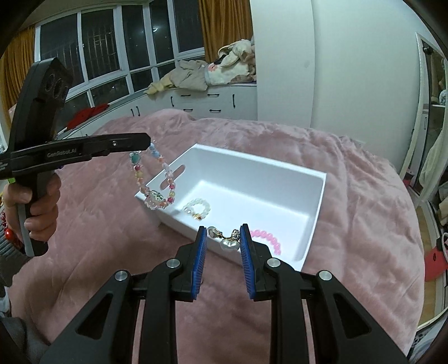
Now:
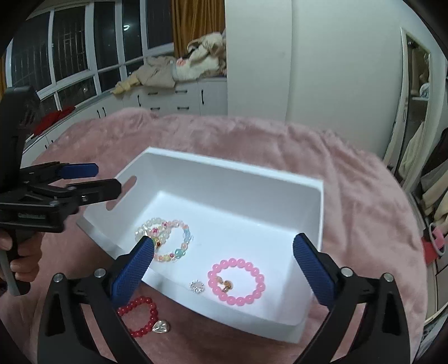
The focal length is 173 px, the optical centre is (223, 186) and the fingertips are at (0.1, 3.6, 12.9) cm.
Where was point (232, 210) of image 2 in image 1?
[258, 195]
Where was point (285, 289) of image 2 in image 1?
[296, 254]
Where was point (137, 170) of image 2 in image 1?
[185, 161]
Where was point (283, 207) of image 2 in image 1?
[296, 192]
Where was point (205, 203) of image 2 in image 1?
[238, 189]
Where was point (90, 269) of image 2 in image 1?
[136, 236]
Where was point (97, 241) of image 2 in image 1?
[155, 210]
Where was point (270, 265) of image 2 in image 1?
[286, 236]
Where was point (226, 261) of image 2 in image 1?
[252, 231]
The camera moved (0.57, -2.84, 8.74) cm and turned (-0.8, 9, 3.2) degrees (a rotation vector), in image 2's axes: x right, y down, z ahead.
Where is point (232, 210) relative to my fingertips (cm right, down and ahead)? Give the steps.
Match in image 1: (258, 195)
Lens distortion: small
With the camera's turn undone = (258, 195) rotated by (0.8, -9, -3.2) degrees = (231, 191)
Disparity in y = 191 - 210 = -19 px
Pixels from centre = 191 - 186 = 5 px
Depth = (focal length · move down - pixels from centre · move ahead) / disparity = (173 · (-2.84) - 5 · 8.74) / (-19) = (-491.32 - 43.7) / (-19) = -535.02 / (-19) = 28.2 cm
Right of the camera = (x - centre x) · depth / focal length = (232 - 223) · 28.2 / 173 = 1.5 cm
Down from the camera = (y - centre y) · depth / focal length = (210 - 186) · 28.2 / 173 = 3.9 cm
Offset = (right, down, depth) - fingertips = (1.5, 3.9, 28.2) - (0.1, 3.6, 12.9) = (1.4, 0.3, 15.3) cm
Between the fingers? no
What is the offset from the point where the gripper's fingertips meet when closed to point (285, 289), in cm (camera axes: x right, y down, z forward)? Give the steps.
Match in image 1: (296, 254)
Lens distortion: too large to triangulate
Estimated depth ≈ 18.8 cm
Right of the camera ≈ 8.2 cm
Down from the camera ≈ 13.8 cm
Offset = (right, down, depth) - fingertips = (8.2, 13.8, 18.8) - (0.1, 3.6, 12.9) = (8.1, 10.2, 5.9) cm
Between the fingers? no
